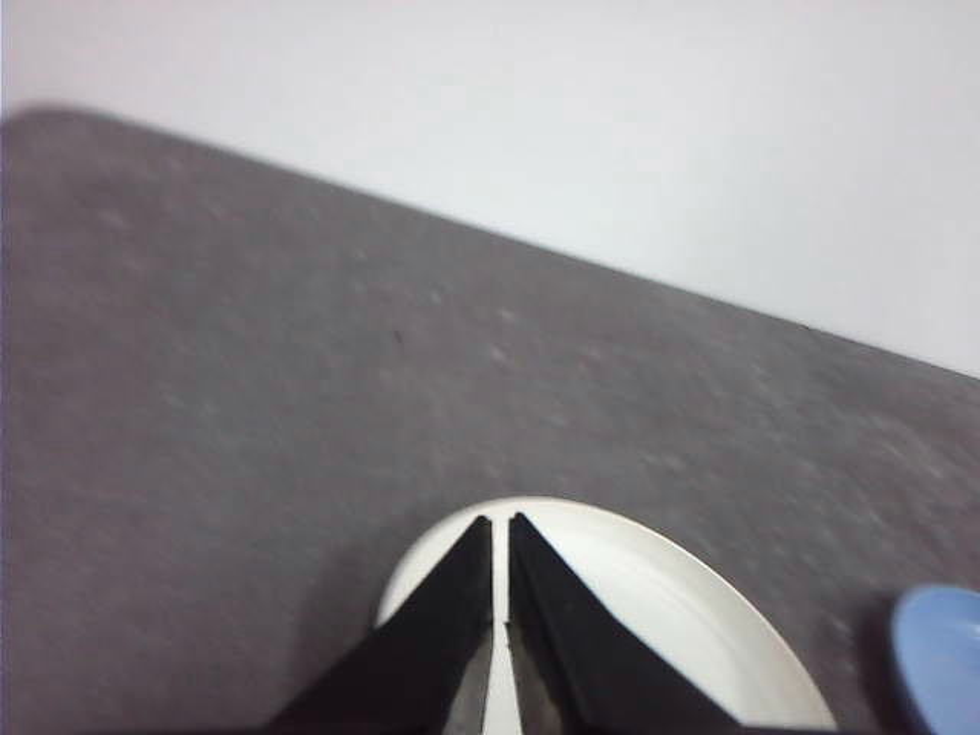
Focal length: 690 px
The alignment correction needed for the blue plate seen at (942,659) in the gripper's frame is 245 mm right and 217 mm down.
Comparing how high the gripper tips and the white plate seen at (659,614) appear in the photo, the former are higher.
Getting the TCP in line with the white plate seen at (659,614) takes 78 mm right and 168 mm down.
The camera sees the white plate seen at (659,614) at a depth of 351 mm.
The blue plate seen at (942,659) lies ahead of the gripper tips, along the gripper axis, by 202 mm.
